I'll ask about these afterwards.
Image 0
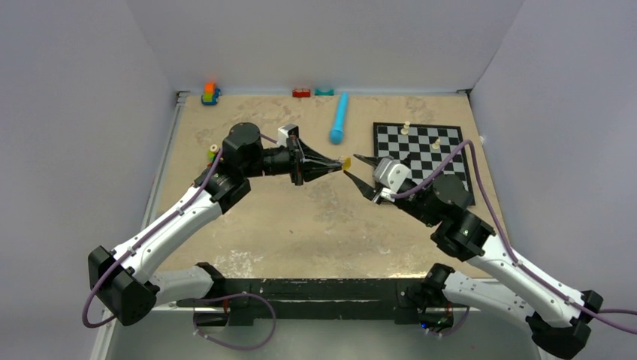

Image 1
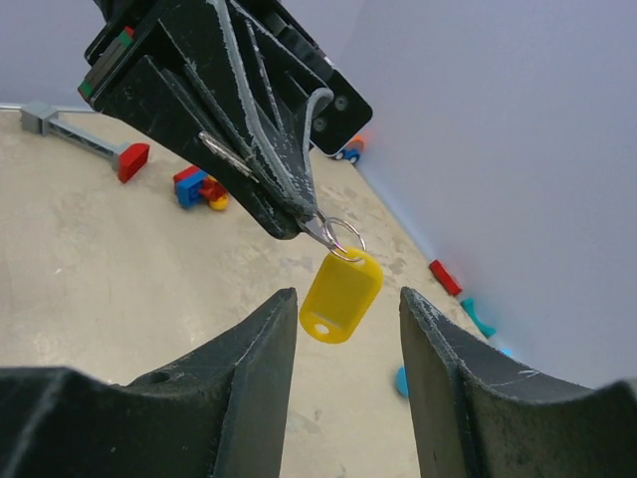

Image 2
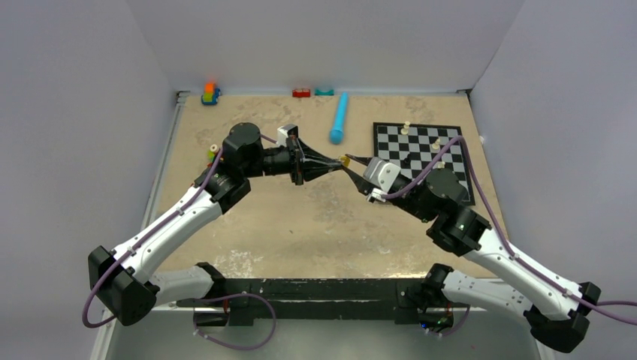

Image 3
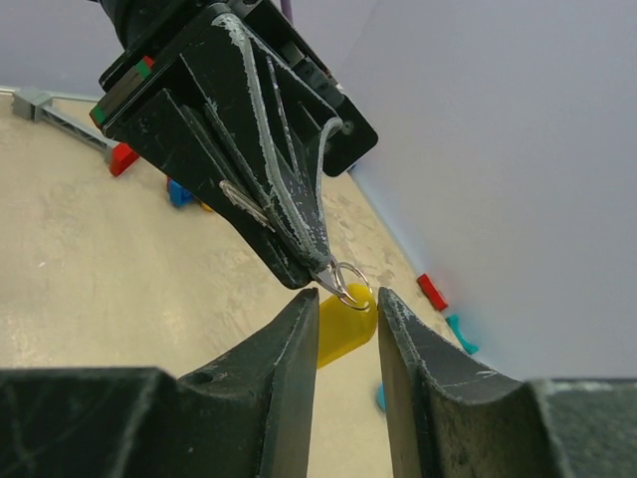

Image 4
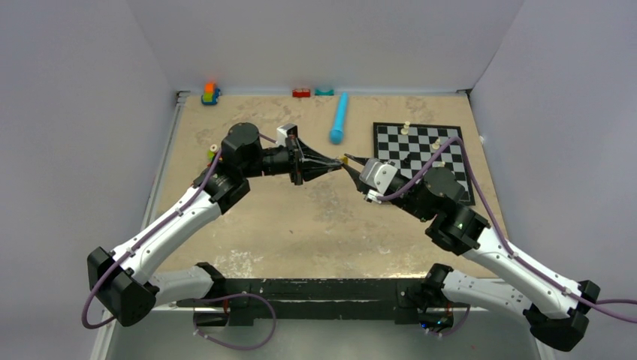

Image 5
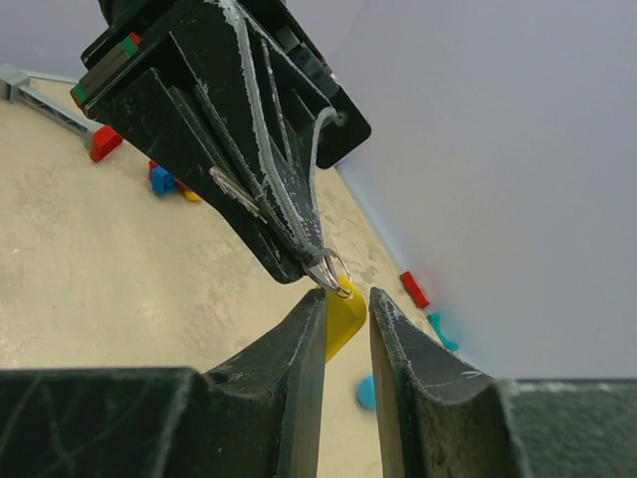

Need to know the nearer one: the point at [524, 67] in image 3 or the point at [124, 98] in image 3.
point at [124, 98] in image 3
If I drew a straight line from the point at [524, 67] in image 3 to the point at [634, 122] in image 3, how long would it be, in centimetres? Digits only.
18.1
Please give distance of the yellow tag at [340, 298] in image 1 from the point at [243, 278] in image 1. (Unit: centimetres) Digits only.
46.3
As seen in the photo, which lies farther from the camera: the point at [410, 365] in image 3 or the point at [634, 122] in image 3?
point at [634, 122] in image 3
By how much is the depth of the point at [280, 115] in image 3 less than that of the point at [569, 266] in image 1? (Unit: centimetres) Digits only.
46.6
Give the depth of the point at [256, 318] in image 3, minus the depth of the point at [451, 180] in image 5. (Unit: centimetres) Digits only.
-16.2
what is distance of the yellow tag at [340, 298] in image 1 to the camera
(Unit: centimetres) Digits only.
14.8
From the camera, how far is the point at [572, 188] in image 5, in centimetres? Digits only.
59.1
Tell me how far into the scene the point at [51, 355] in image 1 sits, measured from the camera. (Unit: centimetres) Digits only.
44.2
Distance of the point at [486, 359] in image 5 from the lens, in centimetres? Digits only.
71.2
